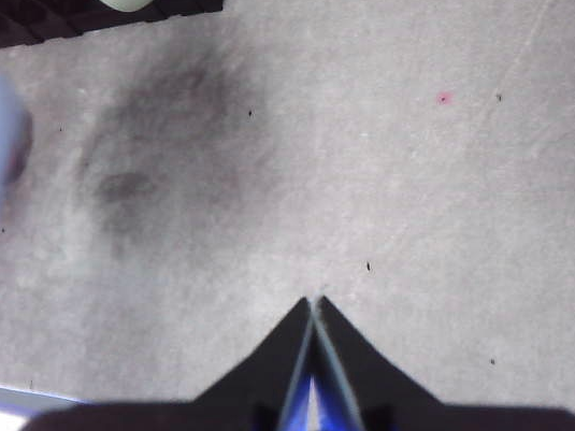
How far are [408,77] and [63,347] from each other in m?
0.390

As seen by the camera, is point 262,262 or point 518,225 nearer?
point 518,225

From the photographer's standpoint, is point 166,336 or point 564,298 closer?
point 564,298

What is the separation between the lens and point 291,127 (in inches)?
15.53

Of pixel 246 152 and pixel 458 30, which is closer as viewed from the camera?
pixel 458 30

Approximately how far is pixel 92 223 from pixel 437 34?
347 mm

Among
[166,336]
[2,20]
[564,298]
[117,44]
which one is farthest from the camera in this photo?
[2,20]

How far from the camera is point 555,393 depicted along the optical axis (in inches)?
11.59

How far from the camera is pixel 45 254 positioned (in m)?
0.492

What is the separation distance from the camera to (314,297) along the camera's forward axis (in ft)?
1.212

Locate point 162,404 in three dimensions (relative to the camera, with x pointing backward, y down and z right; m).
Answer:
(-0.059, 0.023, -0.015)

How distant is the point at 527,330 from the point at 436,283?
0.207 feet

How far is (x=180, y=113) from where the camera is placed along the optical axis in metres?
0.443

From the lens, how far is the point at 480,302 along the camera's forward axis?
0.319m

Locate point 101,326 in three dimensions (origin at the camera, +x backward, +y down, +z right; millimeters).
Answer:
(-452, 101, -168)

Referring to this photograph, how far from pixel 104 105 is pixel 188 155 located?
0.376 ft

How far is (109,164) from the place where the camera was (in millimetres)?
471

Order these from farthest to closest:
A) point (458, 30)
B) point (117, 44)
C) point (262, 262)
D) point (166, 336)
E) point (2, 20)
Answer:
point (2, 20)
point (117, 44)
point (166, 336)
point (262, 262)
point (458, 30)

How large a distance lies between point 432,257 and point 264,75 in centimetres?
20.5

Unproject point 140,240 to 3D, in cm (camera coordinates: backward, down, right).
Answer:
(-44.5, 2.2, -13.2)

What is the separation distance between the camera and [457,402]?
0.318 meters

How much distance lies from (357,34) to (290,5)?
0.068 metres

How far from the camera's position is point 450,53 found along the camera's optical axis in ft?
1.137
